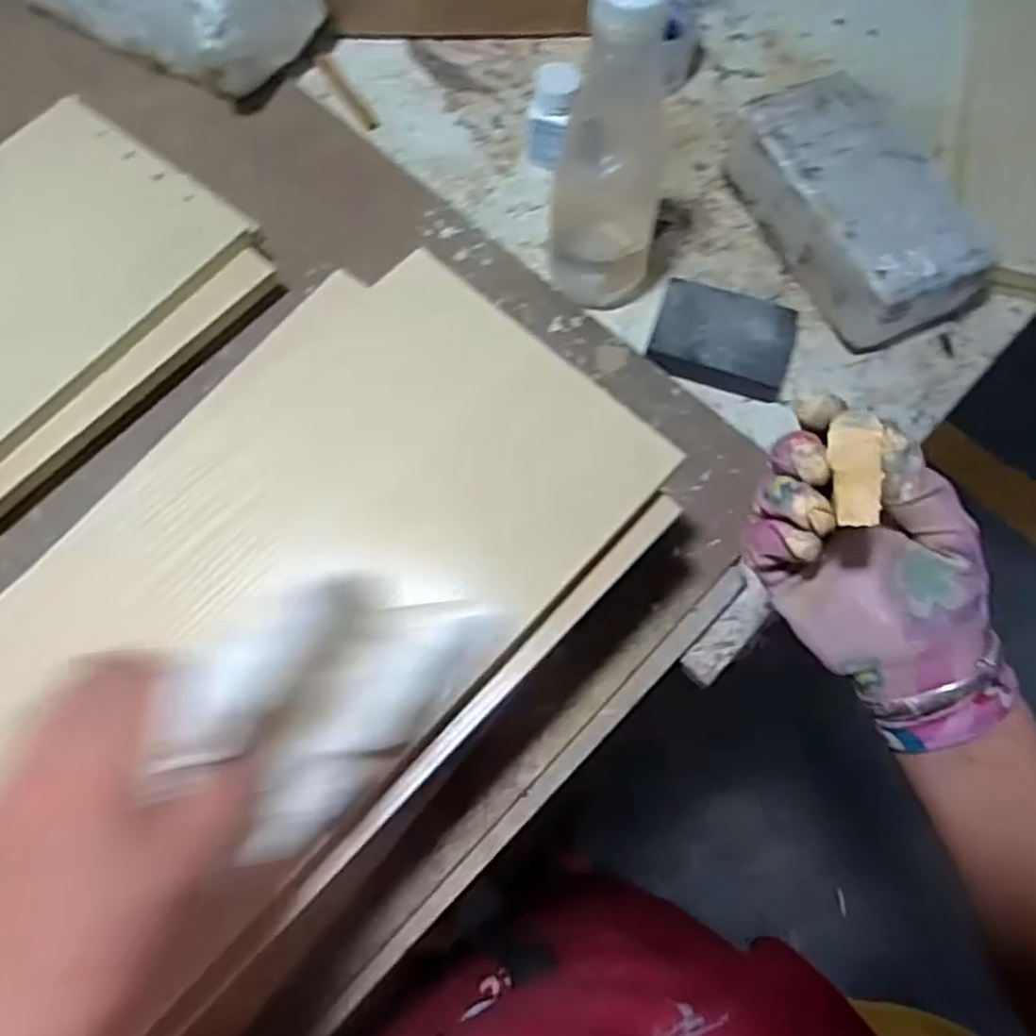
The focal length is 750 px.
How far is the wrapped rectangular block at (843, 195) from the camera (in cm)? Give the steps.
Opposite edges: (770, 93), (933, 325)
Real span ~ 21.6 cm
Span in the image = sqrt((933 - 770)**2 + (325 - 93)**2) = 284 px
Distance from the camera = focal length * real span / span in the image = 750 * 21.6 / 284 = 57.0 cm
